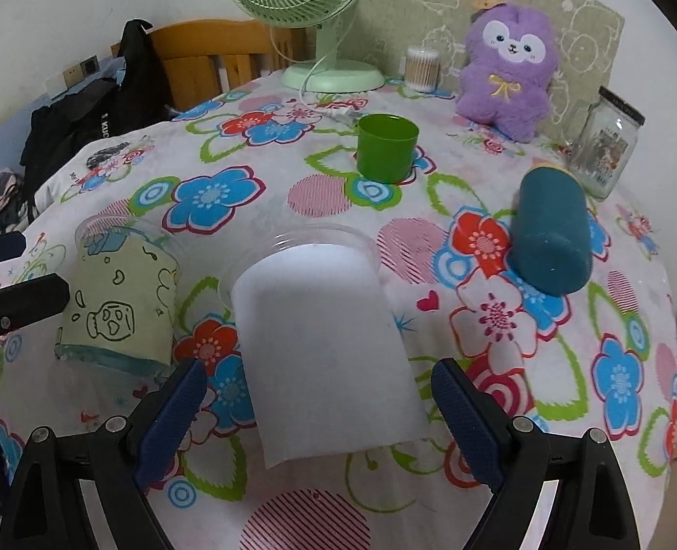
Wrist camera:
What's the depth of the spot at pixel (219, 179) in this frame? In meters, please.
0.250 m

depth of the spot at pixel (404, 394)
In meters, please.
0.092 m

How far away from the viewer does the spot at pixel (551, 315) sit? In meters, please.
0.174 m

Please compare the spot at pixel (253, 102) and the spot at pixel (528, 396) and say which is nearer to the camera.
the spot at pixel (528, 396)

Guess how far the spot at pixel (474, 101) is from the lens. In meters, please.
0.334 m

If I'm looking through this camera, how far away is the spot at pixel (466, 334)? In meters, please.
0.166 m

